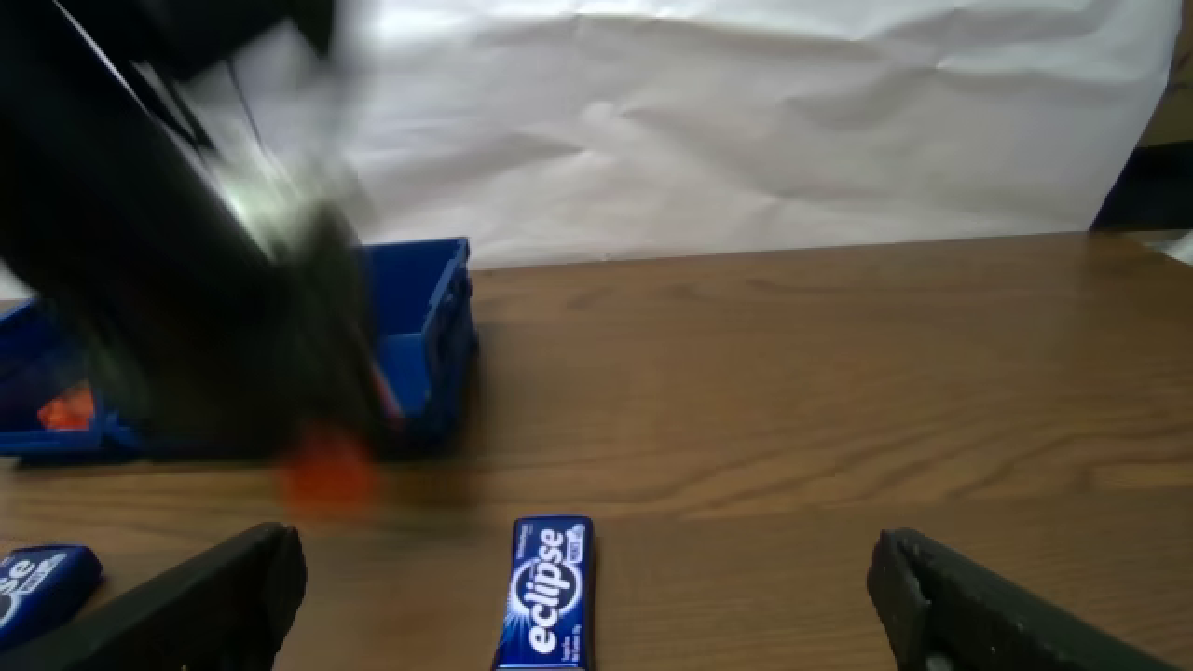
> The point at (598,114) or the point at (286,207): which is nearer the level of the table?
the point at (598,114)
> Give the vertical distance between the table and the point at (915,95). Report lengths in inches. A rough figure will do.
5 inches
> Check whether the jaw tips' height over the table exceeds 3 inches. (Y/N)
Y
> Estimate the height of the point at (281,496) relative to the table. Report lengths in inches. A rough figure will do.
0 inches
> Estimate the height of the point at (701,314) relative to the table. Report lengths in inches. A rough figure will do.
0 inches
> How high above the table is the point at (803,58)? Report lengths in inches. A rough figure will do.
7 inches
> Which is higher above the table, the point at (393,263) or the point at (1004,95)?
the point at (1004,95)
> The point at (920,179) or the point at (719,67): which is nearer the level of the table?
the point at (920,179)
